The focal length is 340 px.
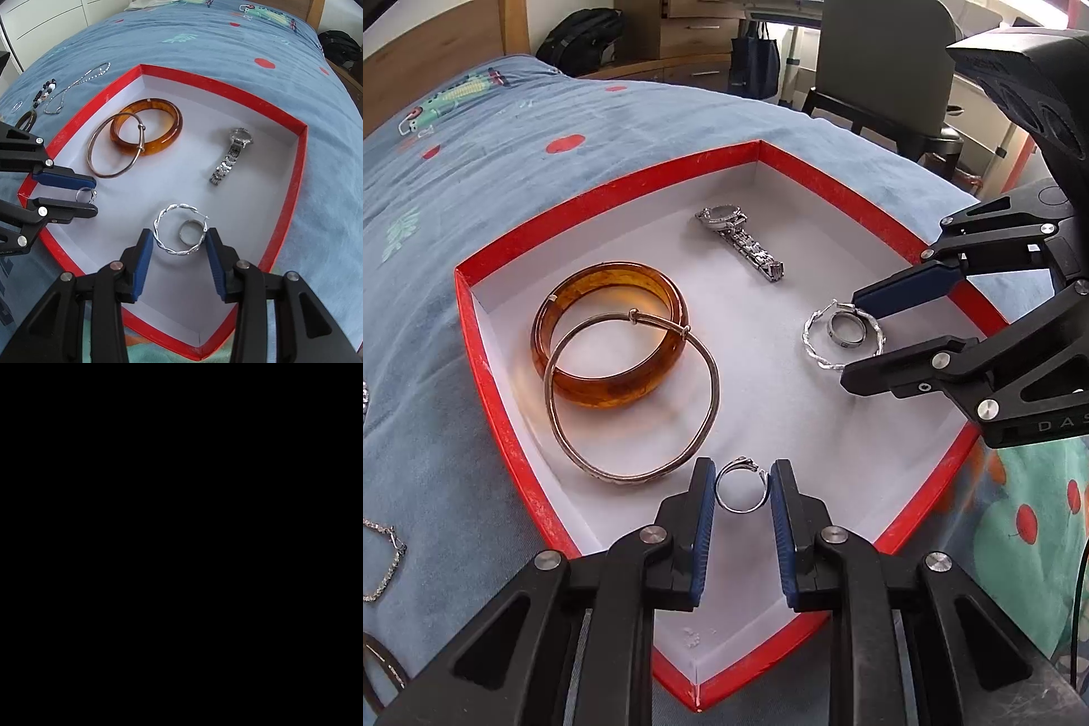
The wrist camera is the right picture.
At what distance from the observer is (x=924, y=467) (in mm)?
124

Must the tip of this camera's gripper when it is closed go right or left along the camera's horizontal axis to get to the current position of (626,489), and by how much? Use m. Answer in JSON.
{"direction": "left", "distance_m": 0.042}

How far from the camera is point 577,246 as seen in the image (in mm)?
173

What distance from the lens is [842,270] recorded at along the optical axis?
0.184 meters

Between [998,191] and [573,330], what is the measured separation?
61.71 inches

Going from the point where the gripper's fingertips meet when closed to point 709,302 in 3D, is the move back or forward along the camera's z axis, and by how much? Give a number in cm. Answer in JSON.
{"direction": "forward", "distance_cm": 3.8}

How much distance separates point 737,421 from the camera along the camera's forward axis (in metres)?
0.135

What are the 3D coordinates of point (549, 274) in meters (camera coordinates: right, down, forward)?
(-0.098, -0.050, 0.169)

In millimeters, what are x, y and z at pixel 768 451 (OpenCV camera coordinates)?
(16, 34, 129)

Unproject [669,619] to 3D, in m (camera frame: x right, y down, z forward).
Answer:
(-0.021, 0.087, 0.093)

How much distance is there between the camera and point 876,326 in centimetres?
15.8

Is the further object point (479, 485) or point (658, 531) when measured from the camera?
point (479, 485)

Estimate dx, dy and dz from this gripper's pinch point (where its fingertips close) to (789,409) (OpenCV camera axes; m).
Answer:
(0.021, -0.023, 0.010)

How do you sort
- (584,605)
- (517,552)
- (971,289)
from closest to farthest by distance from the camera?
(584,605) < (517,552) < (971,289)

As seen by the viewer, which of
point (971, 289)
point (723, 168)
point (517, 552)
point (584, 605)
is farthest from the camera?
point (723, 168)

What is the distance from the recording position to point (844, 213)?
18.2 cm

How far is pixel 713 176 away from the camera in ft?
0.655

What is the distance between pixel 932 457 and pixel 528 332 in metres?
0.197

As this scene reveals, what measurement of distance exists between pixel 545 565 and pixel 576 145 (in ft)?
1.179

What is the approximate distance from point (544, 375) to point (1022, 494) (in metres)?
0.232

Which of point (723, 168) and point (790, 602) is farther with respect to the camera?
point (723, 168)

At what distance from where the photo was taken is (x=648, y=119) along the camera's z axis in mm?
307

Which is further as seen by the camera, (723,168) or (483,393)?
(723,168)

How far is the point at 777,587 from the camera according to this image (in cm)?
10.1

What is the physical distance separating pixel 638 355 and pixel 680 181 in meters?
0.116

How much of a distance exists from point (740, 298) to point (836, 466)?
0.300 ft

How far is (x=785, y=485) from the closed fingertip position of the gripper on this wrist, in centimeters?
3.3
